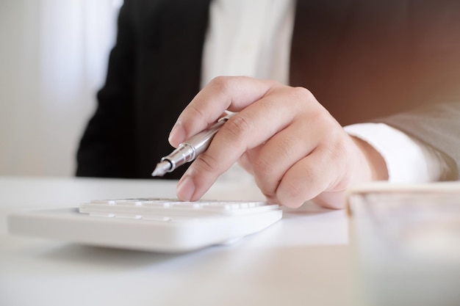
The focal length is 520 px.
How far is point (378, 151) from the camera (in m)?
0.491
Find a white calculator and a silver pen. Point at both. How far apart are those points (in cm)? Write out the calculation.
White calculator: pixel (149, 222), depth ~ 25.0 cm
Silver pen: pixel (189, 149), depth ~ 35.3 cm
Offset in the image plane ~ 3.7 cm
Depth offset = 35.3 - 25.0 = 10.3 cm
Total distance = sqrt(offset in the image plane**2 + depth offset**2) = sqrt(3.7**2 + 10.3**2) = 10.9 cm
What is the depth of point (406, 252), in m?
0.198
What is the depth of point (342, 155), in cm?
39.6
